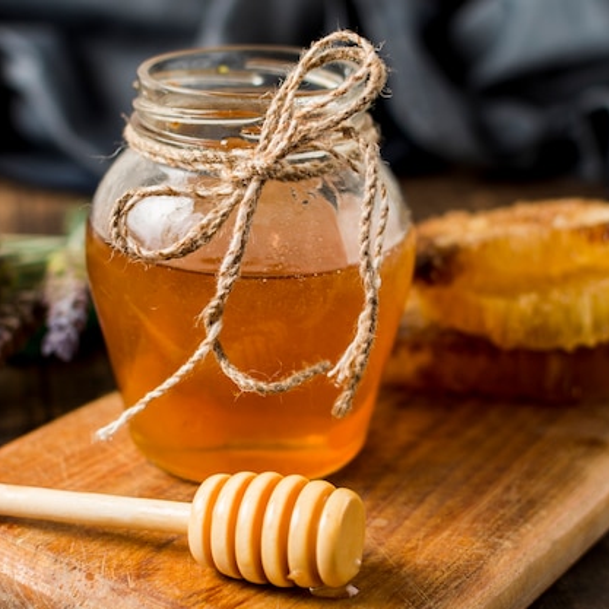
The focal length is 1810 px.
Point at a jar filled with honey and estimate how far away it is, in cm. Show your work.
Location: (249, 257)
Edge pixels: (240, 468), (262, 47)
Span in pixels = sqrt((262 - 240)^2 + (468 - 47)^2) = 422 px
True span: about 10.9 cm
Depth = focal length * true span / span in pixels = 1810 * 10.9 / 422 = 46.8 cm
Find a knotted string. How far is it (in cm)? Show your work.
Location: (246, 192)
Edge pixels: (108, 437), (345, 31)
Span in pixels = sqrt((345 - 108)^2 + (437 - 31)^2) = 470 px
True span: about 11.6 cm
Depth = focal length * true span / span in pixels = 1810 * 11.6 / 470 = 44.7 cm
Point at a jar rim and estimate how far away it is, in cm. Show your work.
Location: (232, 72)
Edge pixels: (136, 72), (352, 66)
Span in pixels = sqrt((352 - 136)^2 + (72 - 66)^2) = 216 px
True span: about 6.0 cm
Depth = focal length * true span / span in pixels = 1810 * 6.0 / 216 = 50.3 cm
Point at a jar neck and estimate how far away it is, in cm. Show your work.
Location: (221, 94)
Edge pixels: (133, 105), (352, 67)
Span in pixels = sqrt((352 - 133)^2 + (105 - 67)^2) = 222 px
True span: about 5.8 cm
Depth = focal length * true span / span in pixels = 1810 * 5.8 / 222 = 47.3 cm
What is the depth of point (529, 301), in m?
0.529
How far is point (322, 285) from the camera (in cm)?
46.4
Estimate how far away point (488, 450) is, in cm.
52.1
